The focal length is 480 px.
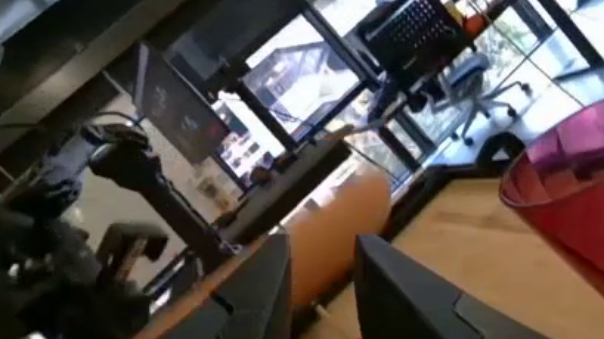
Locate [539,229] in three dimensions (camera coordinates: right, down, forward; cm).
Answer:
(12.1, 3.0, 24.9)

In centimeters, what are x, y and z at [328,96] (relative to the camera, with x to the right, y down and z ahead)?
(19.5, -55.1, 362.4)

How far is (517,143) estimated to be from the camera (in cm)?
72.4

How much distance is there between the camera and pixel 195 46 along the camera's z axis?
343.5 centimetres

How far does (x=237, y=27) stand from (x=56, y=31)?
123.8 centimetres

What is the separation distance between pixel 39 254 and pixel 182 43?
3221mm

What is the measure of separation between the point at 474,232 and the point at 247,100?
1.132 meters

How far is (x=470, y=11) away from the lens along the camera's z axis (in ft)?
9.038

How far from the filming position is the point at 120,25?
3270mm

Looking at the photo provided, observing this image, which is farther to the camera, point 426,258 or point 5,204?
point 426,258

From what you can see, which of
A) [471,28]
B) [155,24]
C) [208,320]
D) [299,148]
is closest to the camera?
[208,320]

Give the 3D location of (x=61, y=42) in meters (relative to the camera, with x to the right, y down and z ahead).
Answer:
(-1.641, -0.871, 3.175)

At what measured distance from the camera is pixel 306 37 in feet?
11.810

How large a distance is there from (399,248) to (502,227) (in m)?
0.201

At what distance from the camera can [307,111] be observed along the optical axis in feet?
11.799

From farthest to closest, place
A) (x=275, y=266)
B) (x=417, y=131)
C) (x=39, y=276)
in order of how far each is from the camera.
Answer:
1. (x=417, y=131)
2. (x=39, y=276)
3. (x=275, y=266)

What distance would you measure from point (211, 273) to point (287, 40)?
3083 mm

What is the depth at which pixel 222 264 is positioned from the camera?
0.717 metres

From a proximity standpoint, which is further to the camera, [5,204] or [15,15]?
[15,15]

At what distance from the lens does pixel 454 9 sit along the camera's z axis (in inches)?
100.34

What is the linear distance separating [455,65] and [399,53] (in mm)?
1386

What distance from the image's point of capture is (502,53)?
3.725 meters

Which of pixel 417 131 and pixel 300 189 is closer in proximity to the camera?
pixel 300 189
